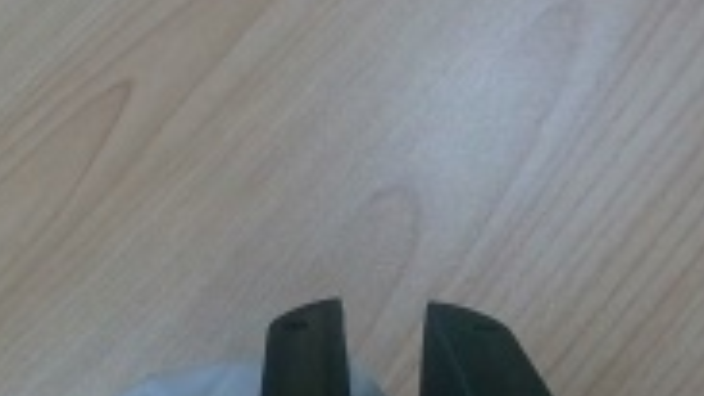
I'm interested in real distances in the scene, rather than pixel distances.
The point at <405, 378> and the point at <325, 232> sit about 1.3 inches from each other.
The point at <325, 232> appears at a camera distance of 6.2 inches.
As for the point at <105, 13> and the point at <621, 263>, the farther away is the point at <105, 13>.
By my estimate, the point at <405, 378> is 5.6 inches from the camera.
The straight-line distance between the point at <567, 171> and the point at <567, 374> is 1.5 inches.
Seen from the camera, the point at <567, 374> lies at a depth of 5.5 inches.
The estimated depth of the point at <567, 171> from the camera is 6.2 inches.
